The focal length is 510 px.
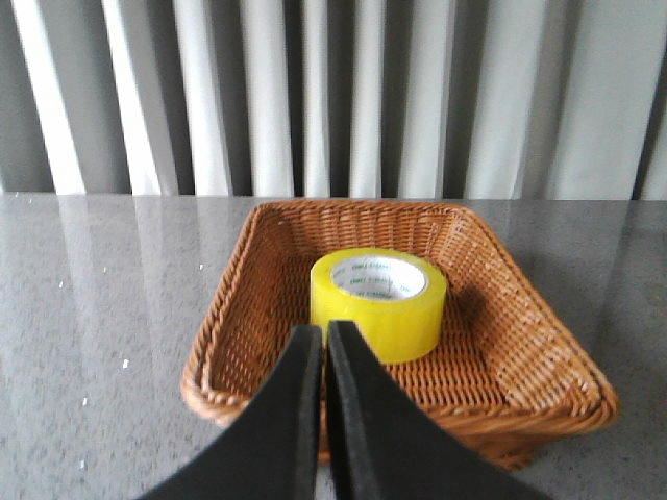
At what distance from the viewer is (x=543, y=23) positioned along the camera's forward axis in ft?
2.241

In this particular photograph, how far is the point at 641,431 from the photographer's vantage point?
1.156ft

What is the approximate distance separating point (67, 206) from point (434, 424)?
0.765 metres

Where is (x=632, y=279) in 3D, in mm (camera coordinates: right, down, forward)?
(319, 57, 552)

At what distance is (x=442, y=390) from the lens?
37.1 cm

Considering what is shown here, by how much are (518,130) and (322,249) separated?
374 millimetres

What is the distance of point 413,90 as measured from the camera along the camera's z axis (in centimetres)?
73.0

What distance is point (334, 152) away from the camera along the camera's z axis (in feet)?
2.573

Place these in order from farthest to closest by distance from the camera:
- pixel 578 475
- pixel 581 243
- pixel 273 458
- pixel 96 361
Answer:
pixel 581 243 > pixel 96 361 > pixel 578 475 > pixel 273 458

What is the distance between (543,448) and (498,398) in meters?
0.040

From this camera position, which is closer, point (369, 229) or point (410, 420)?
point (410, 420)

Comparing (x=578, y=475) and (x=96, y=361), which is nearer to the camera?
(x=578, y=475)

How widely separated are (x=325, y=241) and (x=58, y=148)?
444 millimetres

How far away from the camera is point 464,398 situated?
0.363m

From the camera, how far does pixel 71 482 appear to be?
1.020 ft

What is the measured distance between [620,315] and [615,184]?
0.372m

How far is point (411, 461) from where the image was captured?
0.063 metres

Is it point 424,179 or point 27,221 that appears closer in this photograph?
point 27,221

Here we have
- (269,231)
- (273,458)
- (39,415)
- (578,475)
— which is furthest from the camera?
(269,231)

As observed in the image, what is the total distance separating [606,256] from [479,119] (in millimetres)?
267

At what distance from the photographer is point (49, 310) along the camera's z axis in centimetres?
48.4

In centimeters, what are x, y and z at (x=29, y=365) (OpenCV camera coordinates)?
(-24.4, 11.1, 41.3)

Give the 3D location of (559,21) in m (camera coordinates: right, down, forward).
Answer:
(0.309, -0.282, 0.708)
